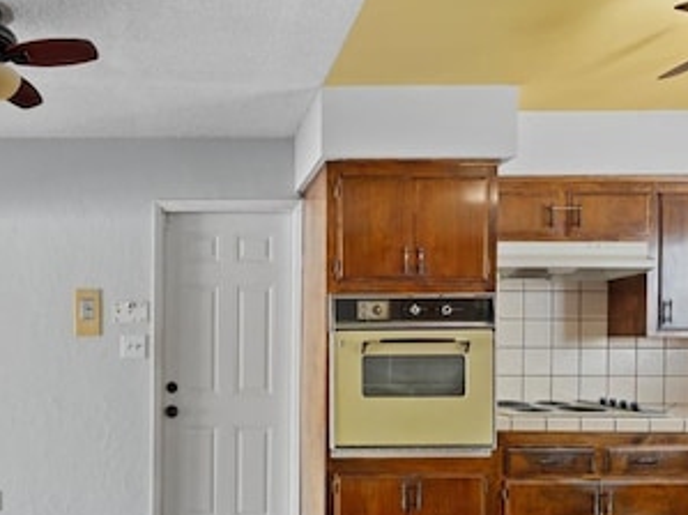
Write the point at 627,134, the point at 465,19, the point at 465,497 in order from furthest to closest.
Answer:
the point at 627,134
the point at 465,497
the point at 465,19

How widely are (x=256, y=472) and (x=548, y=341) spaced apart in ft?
6.22

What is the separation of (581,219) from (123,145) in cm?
261

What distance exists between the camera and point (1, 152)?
390cm

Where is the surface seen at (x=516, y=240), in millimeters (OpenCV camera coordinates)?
(879, -68, 4018)

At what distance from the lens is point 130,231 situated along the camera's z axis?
4014 mm

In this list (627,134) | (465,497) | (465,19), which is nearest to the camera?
(465,19)

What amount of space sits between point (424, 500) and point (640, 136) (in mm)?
2291

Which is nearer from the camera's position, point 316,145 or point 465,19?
point 465,19

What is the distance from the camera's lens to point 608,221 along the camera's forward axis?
4.14 meters

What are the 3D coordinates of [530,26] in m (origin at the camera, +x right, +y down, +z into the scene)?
(0.69, -0.89, 3.08)

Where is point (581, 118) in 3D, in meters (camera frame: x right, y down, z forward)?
(1.21, -0.72, 4.18)

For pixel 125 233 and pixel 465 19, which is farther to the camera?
pixel 125 233

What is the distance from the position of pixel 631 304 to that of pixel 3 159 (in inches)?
146

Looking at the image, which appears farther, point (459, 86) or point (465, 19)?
point (459, 86)

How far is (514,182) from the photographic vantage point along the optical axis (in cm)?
406

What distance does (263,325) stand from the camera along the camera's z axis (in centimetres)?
422

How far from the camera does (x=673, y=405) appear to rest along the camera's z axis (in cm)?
438

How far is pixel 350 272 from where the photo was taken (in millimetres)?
3554

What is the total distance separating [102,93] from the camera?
3.34 metres

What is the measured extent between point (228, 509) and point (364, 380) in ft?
4.35

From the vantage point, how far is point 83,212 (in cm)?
397

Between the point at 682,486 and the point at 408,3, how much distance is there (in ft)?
8.98
